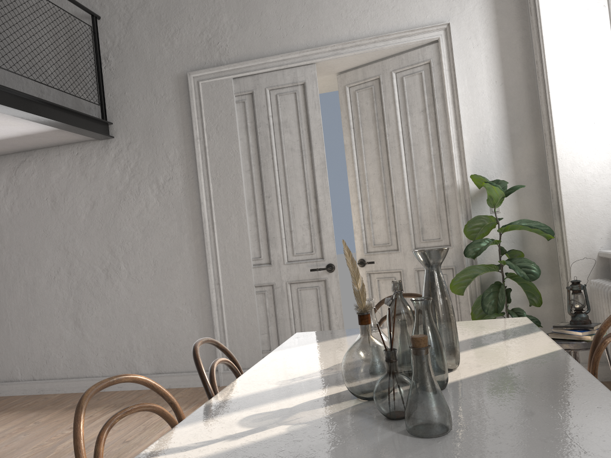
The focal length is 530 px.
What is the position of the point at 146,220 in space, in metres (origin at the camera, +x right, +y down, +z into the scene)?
(-1.53, -0.13, 5.08)

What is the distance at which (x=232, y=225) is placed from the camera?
192 inches

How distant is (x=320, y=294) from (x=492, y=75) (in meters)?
2.36

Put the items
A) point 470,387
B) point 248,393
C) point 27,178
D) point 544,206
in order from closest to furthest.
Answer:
1. point 470,387
2. point 248,393
3. point 544,206
4. point 27,178

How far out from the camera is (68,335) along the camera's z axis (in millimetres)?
5284

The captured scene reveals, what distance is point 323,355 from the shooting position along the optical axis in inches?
81.9

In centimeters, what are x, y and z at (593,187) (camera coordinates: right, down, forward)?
(210, -34, 386)

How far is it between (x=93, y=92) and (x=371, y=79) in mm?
2716

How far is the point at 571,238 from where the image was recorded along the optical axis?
12.8 ft

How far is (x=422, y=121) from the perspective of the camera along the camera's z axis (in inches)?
181

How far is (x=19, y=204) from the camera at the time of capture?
5.41 meters

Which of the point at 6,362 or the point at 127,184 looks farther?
the point at 6,362

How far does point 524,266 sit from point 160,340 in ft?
10.8

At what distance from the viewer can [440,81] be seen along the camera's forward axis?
14.7 feet

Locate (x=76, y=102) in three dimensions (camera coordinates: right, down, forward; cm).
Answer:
(-227, -130, 525)

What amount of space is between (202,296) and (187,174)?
116cm

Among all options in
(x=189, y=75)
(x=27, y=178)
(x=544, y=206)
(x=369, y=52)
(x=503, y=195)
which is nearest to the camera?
(x=503, y=195)

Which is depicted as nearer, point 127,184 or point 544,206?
point 544,206

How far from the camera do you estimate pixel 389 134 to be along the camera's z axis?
478 cm

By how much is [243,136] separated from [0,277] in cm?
296

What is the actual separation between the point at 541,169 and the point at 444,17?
4.92ft

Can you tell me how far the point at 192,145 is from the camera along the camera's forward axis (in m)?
4.97

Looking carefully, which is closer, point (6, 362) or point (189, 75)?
point (189, 75)
